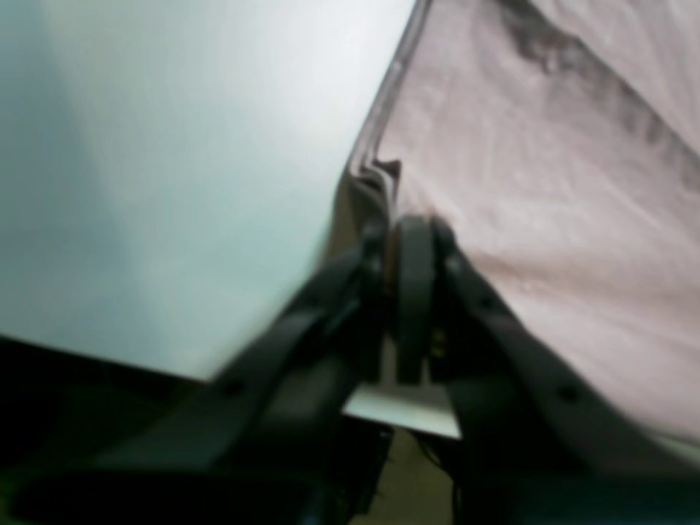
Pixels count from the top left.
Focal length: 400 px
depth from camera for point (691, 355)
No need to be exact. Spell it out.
eighteen centimetres
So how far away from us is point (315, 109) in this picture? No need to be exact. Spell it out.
fourteen centimetres
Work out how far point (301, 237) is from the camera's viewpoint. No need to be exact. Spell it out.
fourteen centimetres
